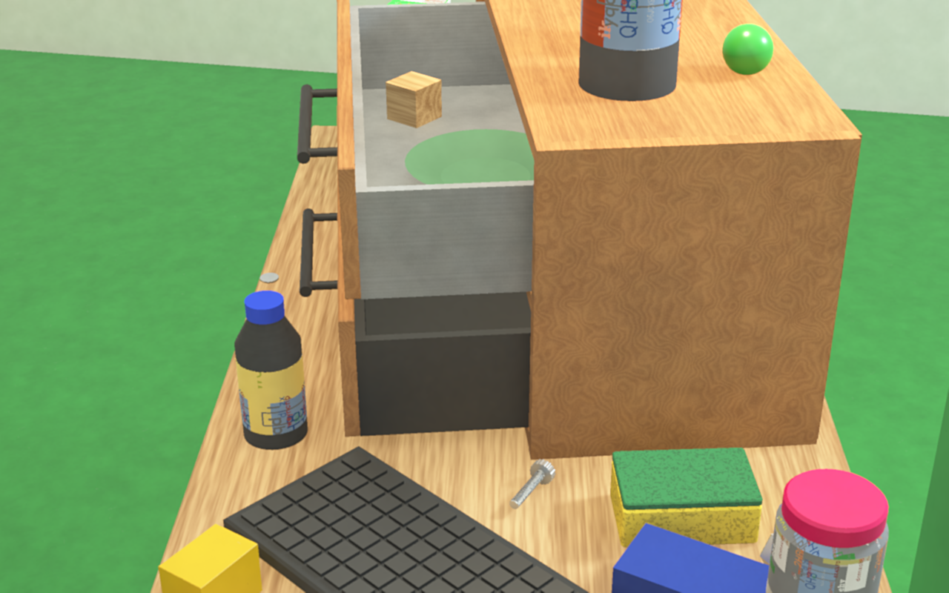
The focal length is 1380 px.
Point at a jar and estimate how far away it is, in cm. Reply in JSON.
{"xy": [829, 535], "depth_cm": 80.2}
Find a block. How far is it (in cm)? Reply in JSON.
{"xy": [213, 565], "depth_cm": 91.7}
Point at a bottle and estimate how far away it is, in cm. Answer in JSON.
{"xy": [270, 374], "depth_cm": 106.7}
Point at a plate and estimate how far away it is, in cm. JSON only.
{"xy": [472, 158], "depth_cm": 124.0}
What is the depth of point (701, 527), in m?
0.988
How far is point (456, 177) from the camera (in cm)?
120.4
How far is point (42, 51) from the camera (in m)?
4.559
